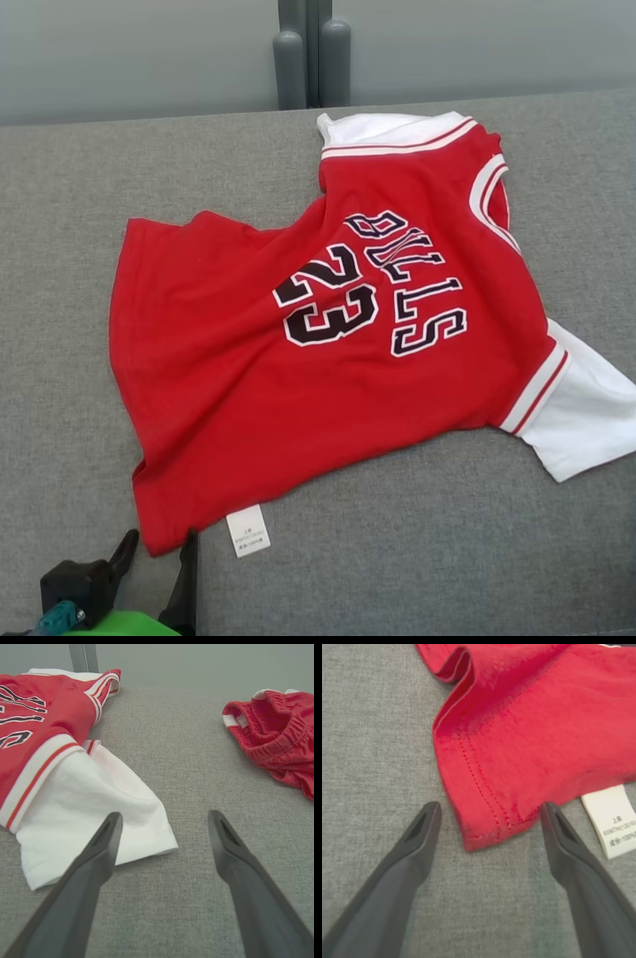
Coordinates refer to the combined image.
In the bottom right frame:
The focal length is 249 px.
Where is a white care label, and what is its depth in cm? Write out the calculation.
Position in the image: (616, 821)
Edges: (602, 790), (629, 852)
Apparent size = sqrt((629 - 602)^2 + (852 - 790)^2) = 68 px
Real size: about 3.2 cm
Depth = focal length * real size / apparent size = 249 * 3.2 / 68 = 11.7 cm
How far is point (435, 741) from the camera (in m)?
0.12
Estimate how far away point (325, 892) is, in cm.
8.6
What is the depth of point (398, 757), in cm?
11.2
